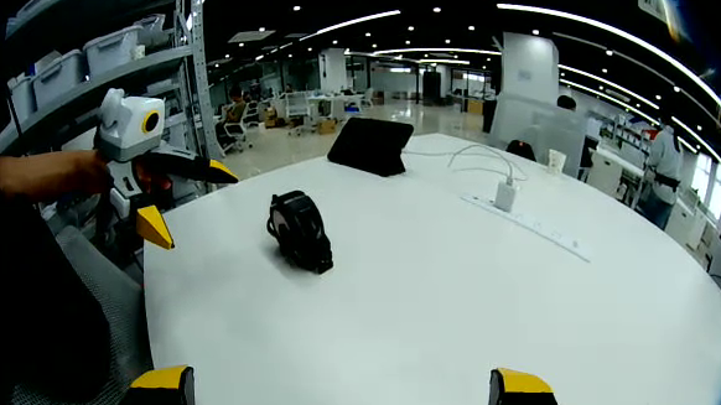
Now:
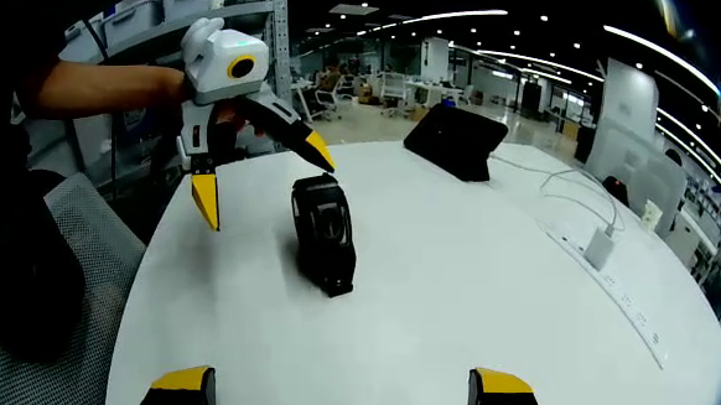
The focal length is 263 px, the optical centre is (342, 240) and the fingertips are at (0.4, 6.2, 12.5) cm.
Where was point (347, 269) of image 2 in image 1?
[328, 252]
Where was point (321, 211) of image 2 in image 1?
[302, 213]
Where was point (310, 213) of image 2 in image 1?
[294, 217]
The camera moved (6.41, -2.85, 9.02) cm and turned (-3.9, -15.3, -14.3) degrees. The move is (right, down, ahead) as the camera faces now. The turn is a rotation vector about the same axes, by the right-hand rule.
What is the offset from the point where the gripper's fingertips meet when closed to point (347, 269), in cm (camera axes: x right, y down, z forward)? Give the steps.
Same point in image 1: (328, 252)
Lens distortion: small
With the camera's turn undone = (328, 252) rotated by (3.9, 15.3, 14.3) degrees = (398, 239)
Shift in x = 398 - 347 = 51 px
Pixels from centre = 398 - 342 = 56 px
Depth = (focal length · move right - pixels from centre · move ahead) / shift = (263 · 6.41 - 56 · 9.02) / 51 = (1685.83 - 505.12) / 51 = 1180.71 / 51 = 23.2 cm
Right of the camera = (x - centre x) · depth / focal length = (347 - 342) · 23.2 / 263 = 0.4 cm
Down from the camera = (y - centre y) · depth / focal length = (269 - 240) · 23.2 / 263 = 2.6 cm
From the fingertips = (right, down, depth) - fingertips = (0.4, 2.6, 23.2) - (0.4, 6.2, 12.5) = (0.0, -3.6, 10.7) cm
Would closing now pinch that exact spot? no
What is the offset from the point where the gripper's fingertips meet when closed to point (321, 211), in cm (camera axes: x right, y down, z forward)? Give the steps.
Same point in image 1: (302, 213)
Lens distortion: small
With the camera's turn undone = (302, 213) rotated by (3.9, 15.3, 14.3) degrees = (382, 195)
Shift in x = 382 - 321 = 61 px
Pixels from centre = 382 - 342 = 40 px
Depth = (focal length · move right - pixels from centre · move ahead) / shift = (263 · 6.41 - 40 · 9.02) / 61 = (1685.83 - 360.8) / 61 = 1325.03 / 61 = 21.7 cm
Right of the camera = (x - centre x) · depth / focal length = (321 - 342) · 21.7 / 263 = -1.7 cm
Down from the camera = (y - centre y) · depth / focal length = (211 - 240) · 21.7 / 263 = -2.4 cm
From the fingertips = (right, down, depth) - fingertips = (-1.7, -2.4, 21.7) - (0.4, 6.2, 12.5) = (-2.1, -8.6, 9.2) cm
Would closing now pinch that exact spot? no
